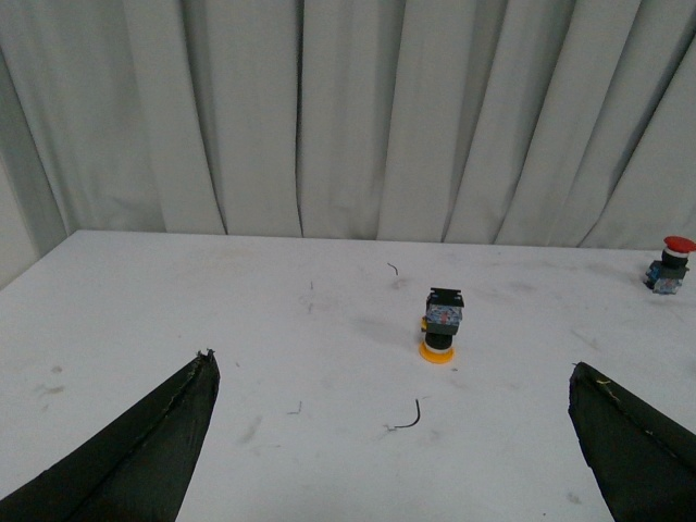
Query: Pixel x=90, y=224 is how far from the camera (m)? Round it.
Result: About 0.70 m
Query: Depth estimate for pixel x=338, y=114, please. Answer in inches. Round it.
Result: About 23 in
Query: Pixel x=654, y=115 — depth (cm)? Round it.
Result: About 58 cm
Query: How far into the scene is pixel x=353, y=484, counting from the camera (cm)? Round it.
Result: About 35 cm
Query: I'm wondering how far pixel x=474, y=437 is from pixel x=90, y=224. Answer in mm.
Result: About 658 mm
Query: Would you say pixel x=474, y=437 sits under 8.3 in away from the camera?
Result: No
